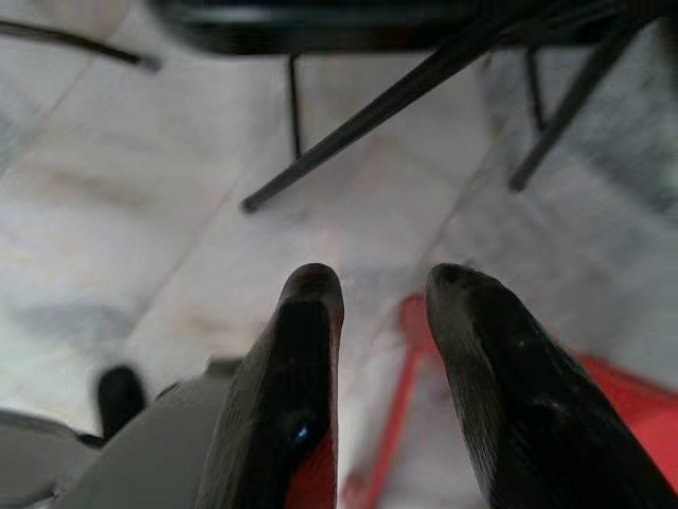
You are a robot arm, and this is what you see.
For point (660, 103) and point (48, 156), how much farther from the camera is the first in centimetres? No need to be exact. 11
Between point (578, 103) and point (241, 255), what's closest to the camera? point (578, 103)
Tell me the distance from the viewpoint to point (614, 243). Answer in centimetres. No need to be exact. 73
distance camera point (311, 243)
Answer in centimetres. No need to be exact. 65
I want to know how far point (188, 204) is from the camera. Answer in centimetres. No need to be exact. 66
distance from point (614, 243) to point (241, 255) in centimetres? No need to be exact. 62
